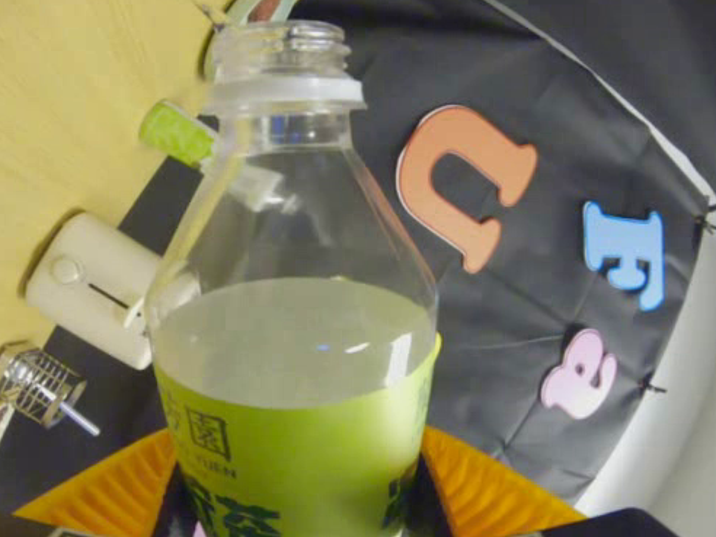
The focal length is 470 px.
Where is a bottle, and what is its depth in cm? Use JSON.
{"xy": [291, 296], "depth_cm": 8.5}
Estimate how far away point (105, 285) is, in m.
0.445
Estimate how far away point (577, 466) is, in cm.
92.2
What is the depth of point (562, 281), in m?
0.916
